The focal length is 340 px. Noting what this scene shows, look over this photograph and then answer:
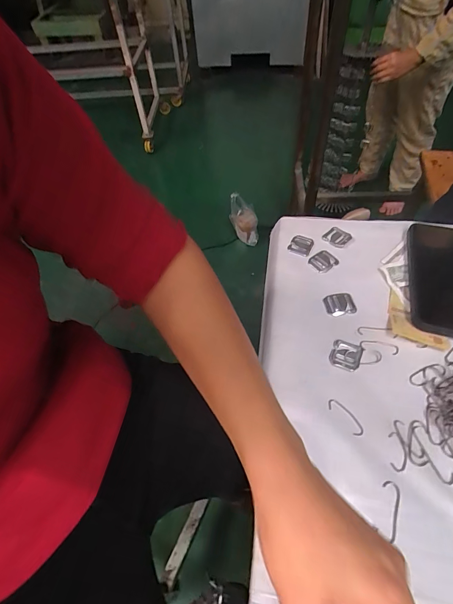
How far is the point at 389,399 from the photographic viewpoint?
1.107 ft

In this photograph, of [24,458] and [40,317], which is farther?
[24,458]

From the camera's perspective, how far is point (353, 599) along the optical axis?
159mm

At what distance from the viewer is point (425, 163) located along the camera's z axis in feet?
3.175

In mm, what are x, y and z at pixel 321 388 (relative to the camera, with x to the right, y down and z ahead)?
(98, 89, 349)

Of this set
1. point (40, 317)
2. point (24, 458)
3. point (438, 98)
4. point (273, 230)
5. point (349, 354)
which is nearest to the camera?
point (40, 317)

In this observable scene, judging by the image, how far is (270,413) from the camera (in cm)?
22.0

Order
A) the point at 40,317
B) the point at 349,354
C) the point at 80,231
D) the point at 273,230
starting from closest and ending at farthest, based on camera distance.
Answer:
the point at 40,317 < the point at 80,231 < the point at 349,354 < the point at 273,230

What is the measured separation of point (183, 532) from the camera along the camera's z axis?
32.36 inches

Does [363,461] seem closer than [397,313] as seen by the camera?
Yes

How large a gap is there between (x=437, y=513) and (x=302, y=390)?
14.6 centimetres

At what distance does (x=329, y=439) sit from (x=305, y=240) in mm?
263

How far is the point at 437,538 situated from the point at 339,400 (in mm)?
127

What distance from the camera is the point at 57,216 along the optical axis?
0.230 meters

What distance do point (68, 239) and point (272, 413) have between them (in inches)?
7.35

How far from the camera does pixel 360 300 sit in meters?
0.408

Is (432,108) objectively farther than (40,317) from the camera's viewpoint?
Yes

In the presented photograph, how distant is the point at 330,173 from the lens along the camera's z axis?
1.556 m

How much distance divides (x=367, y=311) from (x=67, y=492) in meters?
0.352

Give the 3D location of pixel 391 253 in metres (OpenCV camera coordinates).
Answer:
(0.220, -0.065, 0.450)

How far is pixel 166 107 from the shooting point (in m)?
2.266

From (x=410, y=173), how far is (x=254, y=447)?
2.044 metres

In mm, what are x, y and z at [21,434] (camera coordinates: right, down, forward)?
(-153, 99, 253)
